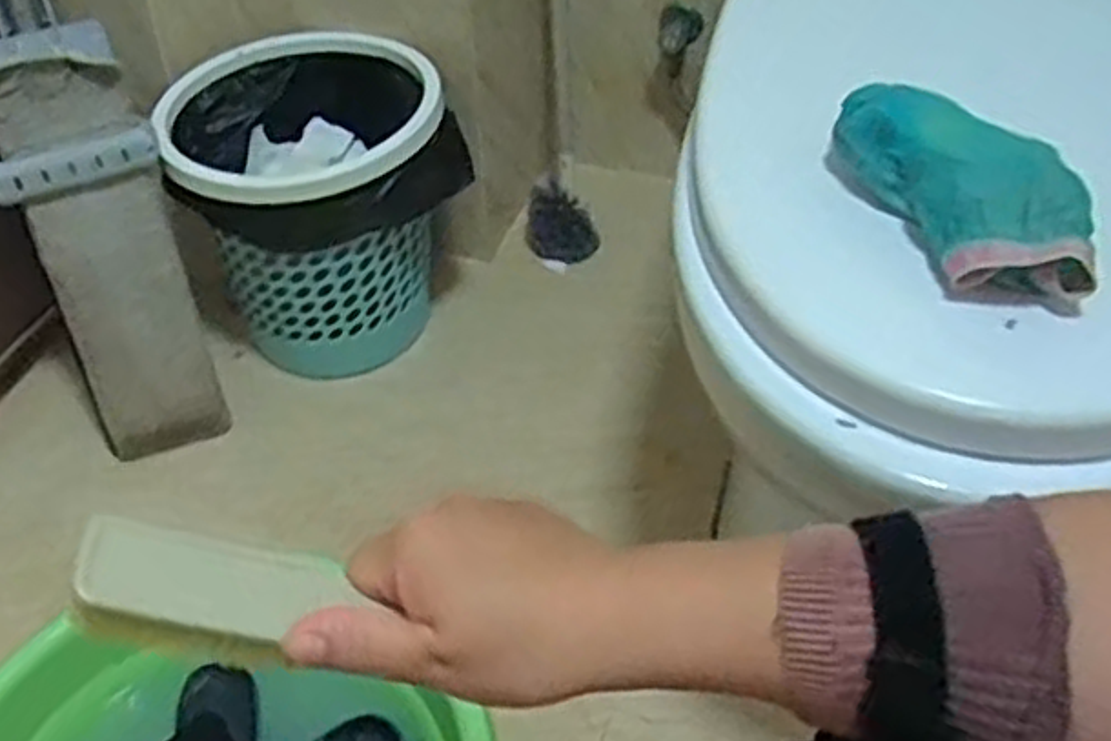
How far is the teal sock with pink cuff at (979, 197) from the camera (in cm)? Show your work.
Opposite edges: (830, 142), (1095, 264)
Physical size ≈ 15.3 cm
Size in the image = √((1095 - 830)² + (264 - 142)²) = 292 px
Focal length ≈ 1100 px
Distance = focal length · physical size / size in the image = 1100 · 15.3 / 292 = 57.6 cm
